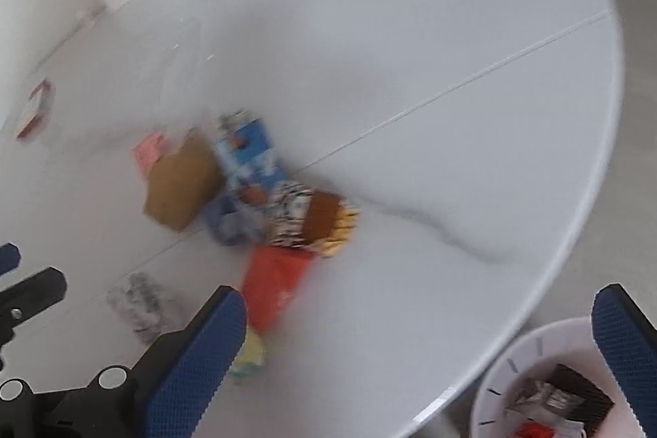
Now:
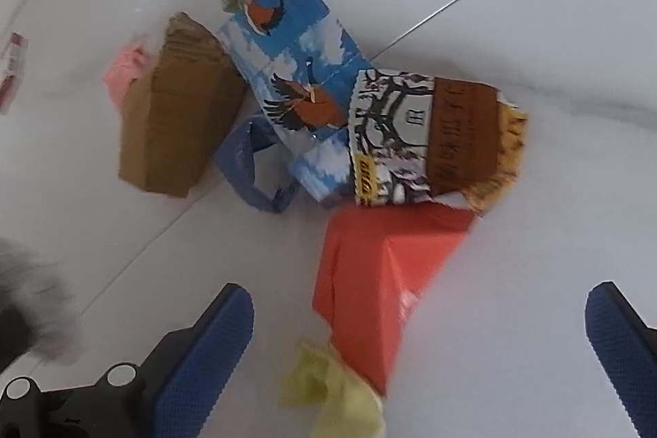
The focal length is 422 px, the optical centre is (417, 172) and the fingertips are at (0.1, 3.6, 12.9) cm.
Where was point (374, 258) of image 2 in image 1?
[270, 272]
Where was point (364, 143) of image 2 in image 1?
[274, 215]
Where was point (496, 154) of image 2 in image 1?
[331, 229]
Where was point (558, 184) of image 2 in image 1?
[367, 247]
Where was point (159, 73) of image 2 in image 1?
[178, 162]
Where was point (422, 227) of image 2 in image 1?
[295, 259]
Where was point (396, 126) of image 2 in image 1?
[290, 209]
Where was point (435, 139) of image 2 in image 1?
[307, 217]
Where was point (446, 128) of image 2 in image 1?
[312, 213]
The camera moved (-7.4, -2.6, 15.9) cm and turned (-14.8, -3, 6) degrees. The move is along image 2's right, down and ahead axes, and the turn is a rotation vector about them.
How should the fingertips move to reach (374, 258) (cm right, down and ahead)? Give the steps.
Same point in image 1: (270, 272)
Lens distortion: too large to triangulate
Depth by eye ≈ 14.5 cm
Right of the camera = (x - centre x) · depth / focal length = (374 - 417) · 14.5 / 422 = -1.5 cm
Down from the camera = (y - centre y) · depth / focal length = (258 - 172) · 14.5 / 422 = 3.0 cm
Offset = (right, down, depth) - fingertips = (-1.5, 3.0, 14.5) - (0.1, 3.6, 12.9) = (-1.6, -0.6, 1.6) cm
Between the fingers? no
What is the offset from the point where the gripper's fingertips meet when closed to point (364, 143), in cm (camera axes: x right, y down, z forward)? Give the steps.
Same point in image 1: (274, 215)
Lens distortion: too large to triangulate
Depth by eye ≈ 15.5 cm
Right of the camera = (x - centre x) · depth / focal length = (364 - 417) · 15.5 / 422 = -1.9 cm
Down from the camera = (y - centre y) · depth / focal length = (143 - 172) · 15.5 / 422 = -1.1 cm
Offset = (right, down, depth) - fingertips = (-1.9, -1.1, 15.5) - (0.1, 3.6, 12.9) = (-2.0, -4.7, 2.6) cm
Between the fingers? no
